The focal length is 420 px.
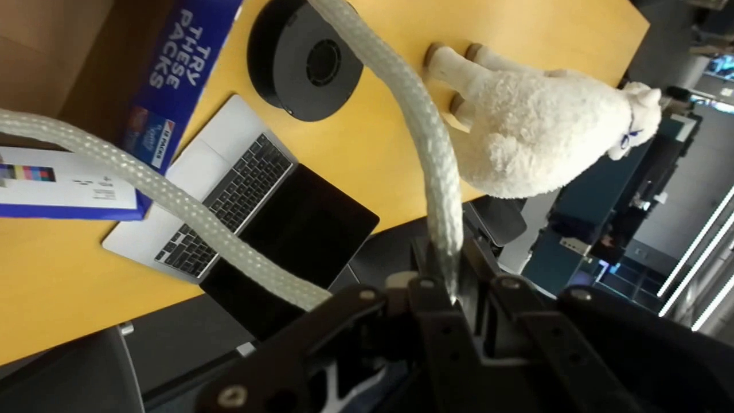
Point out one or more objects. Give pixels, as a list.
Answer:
- white rope (437, 149)

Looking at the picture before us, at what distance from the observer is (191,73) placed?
0.37 m

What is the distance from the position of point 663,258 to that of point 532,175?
806.0 centimetres

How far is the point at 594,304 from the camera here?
11.6 cm

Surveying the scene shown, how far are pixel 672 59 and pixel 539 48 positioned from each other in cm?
716.6

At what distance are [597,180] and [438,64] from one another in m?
3.32

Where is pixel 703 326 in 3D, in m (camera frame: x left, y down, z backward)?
(-4.603, 1.611, -5.787)

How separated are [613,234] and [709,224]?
97.41 inches

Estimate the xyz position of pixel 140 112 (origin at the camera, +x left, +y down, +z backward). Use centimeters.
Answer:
(21.7, -9.2, -40.1)

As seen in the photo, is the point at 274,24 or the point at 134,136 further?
the point at 274,24

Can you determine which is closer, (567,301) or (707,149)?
(567,301)

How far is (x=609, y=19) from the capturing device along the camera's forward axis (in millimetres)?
1818

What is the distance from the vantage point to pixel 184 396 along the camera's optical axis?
2.37 meters

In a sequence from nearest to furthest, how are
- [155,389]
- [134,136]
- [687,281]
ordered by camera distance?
[134,136] < [155,389] < [687,281]

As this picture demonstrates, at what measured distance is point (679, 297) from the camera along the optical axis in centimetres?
675.9

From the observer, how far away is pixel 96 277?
24.67 inches

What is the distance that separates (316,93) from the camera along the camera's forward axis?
68.9 centimetres

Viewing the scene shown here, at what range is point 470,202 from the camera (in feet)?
5.41
